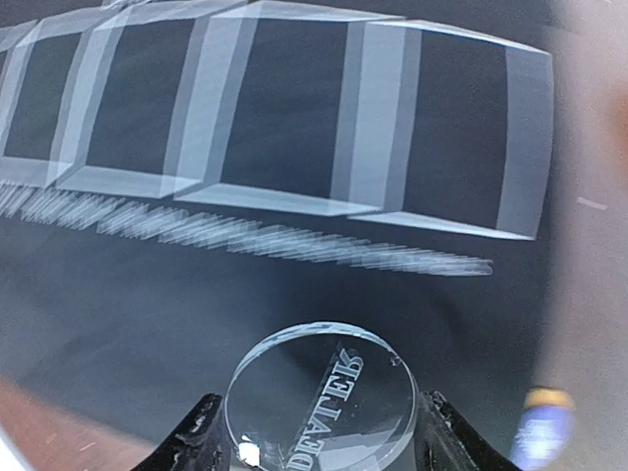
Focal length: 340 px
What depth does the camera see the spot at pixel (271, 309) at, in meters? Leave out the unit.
0.14

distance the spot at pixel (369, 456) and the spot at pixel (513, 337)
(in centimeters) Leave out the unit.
10

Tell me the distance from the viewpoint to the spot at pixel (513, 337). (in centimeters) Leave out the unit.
14

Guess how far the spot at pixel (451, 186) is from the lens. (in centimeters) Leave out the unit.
14

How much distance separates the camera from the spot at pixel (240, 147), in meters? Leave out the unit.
0.14

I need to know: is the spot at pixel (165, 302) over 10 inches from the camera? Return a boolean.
false

